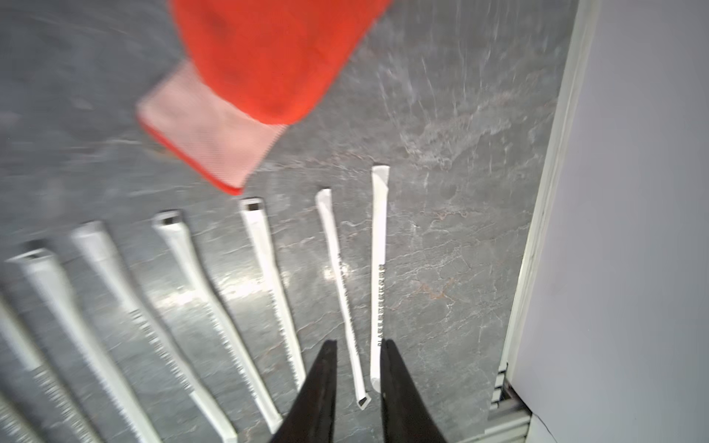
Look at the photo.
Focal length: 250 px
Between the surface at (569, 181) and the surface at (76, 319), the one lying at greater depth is the surface at (569, 181).
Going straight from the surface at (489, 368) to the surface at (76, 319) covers 41 centimeters.
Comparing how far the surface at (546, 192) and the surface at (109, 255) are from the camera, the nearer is the surface at (109, 255).
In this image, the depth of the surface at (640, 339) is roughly 24 centimeters.
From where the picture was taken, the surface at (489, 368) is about 31 centimeters away.
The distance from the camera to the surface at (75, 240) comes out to 17 centimeters.
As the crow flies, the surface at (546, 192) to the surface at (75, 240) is 43 centimeters.
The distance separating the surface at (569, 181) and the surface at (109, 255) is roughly 43 centimeters.
